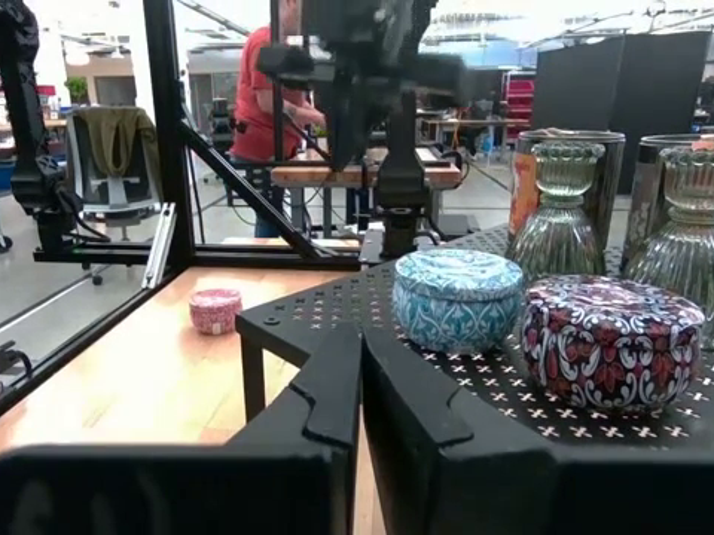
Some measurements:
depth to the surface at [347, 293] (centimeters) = 30
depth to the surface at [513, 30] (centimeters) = 365
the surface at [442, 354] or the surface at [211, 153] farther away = surface at [211, 153]
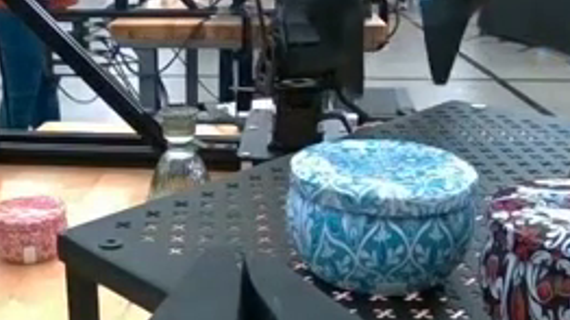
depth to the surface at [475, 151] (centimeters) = 36
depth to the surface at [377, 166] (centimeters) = 24
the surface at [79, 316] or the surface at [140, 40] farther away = surface at [140, 40]
